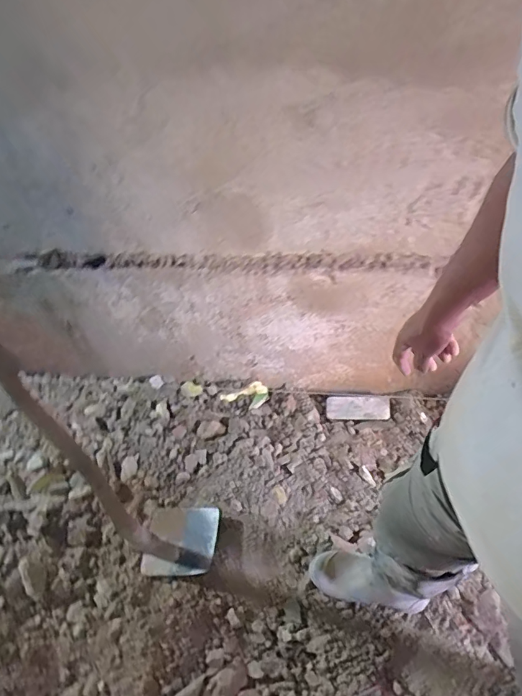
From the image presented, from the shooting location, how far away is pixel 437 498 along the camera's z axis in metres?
0.608

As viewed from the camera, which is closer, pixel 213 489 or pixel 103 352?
pixel 213 489

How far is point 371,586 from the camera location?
1038mm

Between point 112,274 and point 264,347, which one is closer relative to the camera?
point 112,274

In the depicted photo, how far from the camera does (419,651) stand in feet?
3.361

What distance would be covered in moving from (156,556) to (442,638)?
0.707 m

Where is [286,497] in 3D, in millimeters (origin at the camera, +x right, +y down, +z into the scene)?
(70, 417, 1275)

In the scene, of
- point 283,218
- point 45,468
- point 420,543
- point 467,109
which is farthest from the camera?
point 45,468

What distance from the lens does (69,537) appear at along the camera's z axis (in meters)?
1.265

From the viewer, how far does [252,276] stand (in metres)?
1.199

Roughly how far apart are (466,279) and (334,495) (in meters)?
0.886

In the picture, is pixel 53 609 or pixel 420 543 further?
pixel 53 609

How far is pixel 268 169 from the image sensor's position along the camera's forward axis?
0.947m

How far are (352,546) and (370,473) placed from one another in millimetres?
230

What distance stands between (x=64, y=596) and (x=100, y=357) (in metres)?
0.712

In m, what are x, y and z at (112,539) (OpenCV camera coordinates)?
(-0.408, 0.524, 1.253)

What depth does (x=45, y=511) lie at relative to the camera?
1300mm

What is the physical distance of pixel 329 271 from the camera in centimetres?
115.4

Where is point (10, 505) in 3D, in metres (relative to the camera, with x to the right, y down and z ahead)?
(-0.713, 0.449, 1.303)

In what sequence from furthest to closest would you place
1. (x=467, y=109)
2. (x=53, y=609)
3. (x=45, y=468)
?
(x=45, y=468)
(x=53, y=609)
(x=467, y=109)

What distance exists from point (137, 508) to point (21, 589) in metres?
0.336

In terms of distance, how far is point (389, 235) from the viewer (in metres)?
1.064

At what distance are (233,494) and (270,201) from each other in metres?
0.788
